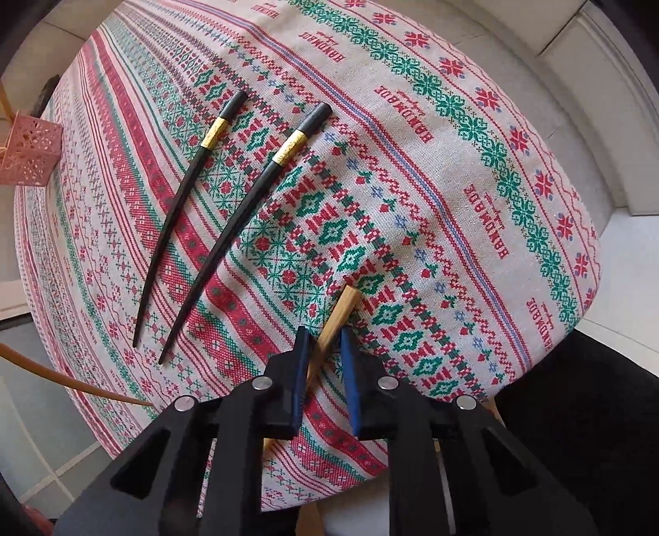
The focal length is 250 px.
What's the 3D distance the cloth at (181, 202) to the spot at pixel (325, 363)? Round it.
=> 5 in
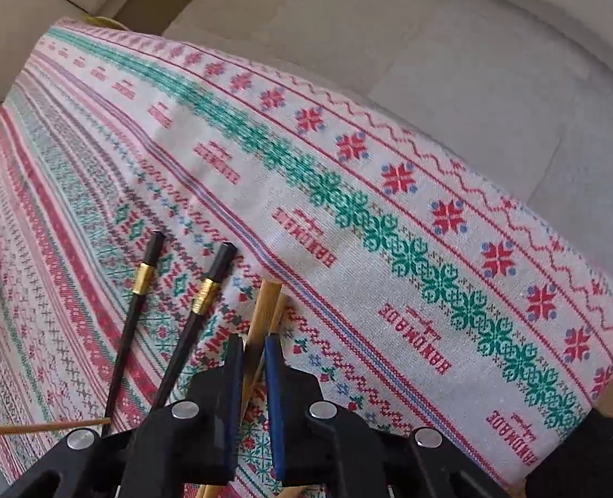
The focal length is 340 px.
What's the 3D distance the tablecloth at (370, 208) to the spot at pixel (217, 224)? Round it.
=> 3 in
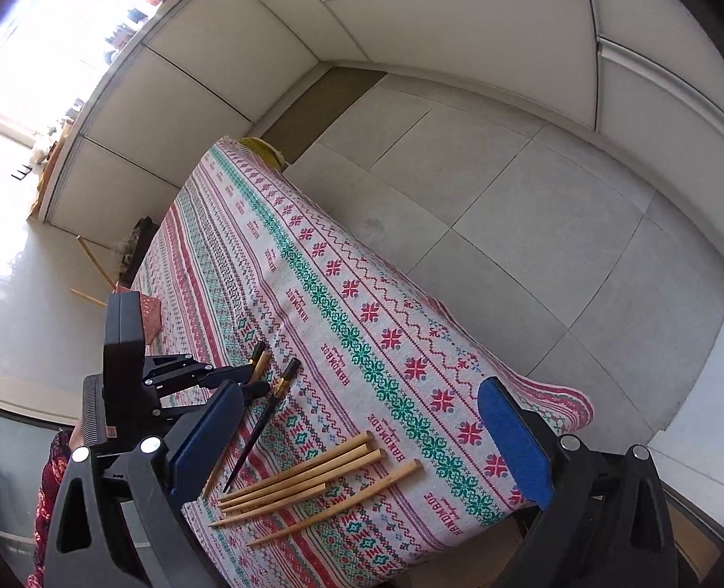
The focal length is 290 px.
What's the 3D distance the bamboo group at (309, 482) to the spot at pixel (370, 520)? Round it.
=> 2 in
